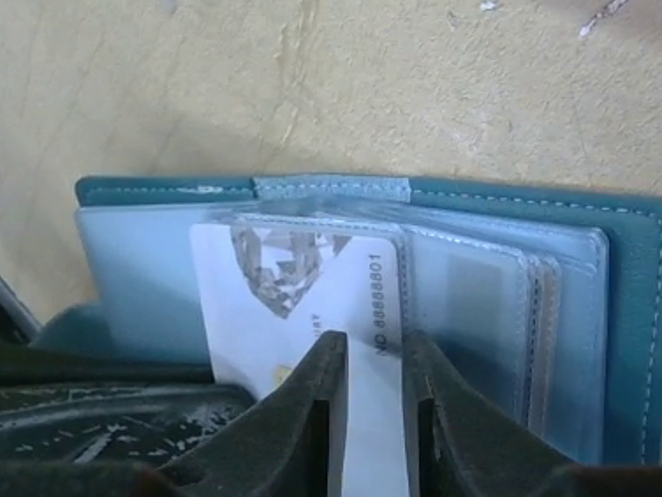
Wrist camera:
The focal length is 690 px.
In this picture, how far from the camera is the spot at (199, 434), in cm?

Roughly 17.3 cm from the viewpoint.

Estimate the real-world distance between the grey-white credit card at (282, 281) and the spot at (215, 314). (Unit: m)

I'd say 0.026 m.

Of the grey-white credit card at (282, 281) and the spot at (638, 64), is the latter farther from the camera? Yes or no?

No

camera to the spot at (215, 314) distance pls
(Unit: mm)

About 177 mm from the camera.

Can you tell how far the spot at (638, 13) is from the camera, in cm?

Approximately 11.2 cm.

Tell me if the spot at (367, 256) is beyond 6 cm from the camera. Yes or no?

Yes

